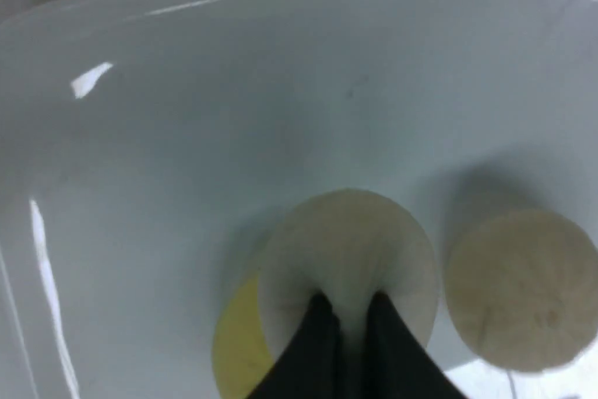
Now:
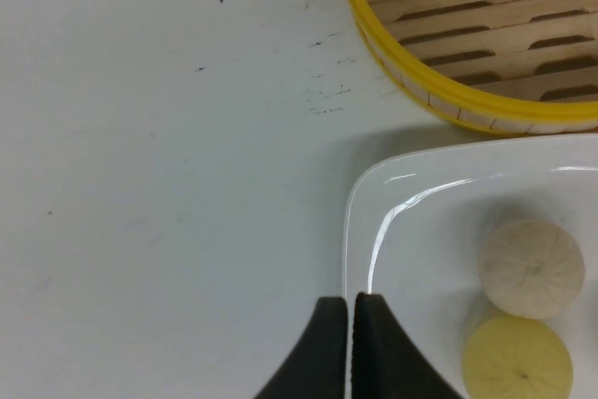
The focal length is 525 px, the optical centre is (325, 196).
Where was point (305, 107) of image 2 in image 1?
out of view
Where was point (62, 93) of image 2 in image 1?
out of view
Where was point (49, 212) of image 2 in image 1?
out of view
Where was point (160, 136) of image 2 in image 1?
out of view
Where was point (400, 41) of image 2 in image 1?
out of view
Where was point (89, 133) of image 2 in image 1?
out of view
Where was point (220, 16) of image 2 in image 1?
out of view
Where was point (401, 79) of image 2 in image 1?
out of view
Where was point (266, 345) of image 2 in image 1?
out of view
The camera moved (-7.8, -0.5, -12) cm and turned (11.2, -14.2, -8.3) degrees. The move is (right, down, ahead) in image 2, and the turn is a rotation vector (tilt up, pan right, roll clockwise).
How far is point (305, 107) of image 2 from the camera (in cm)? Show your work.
Match in image 1: out of view, so can't triangulate
Depth ≈ 34.1 cm
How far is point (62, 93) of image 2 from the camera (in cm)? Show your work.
Match in image 1: out of view, so can't triangulate
Depth ≈ 37.7 cm
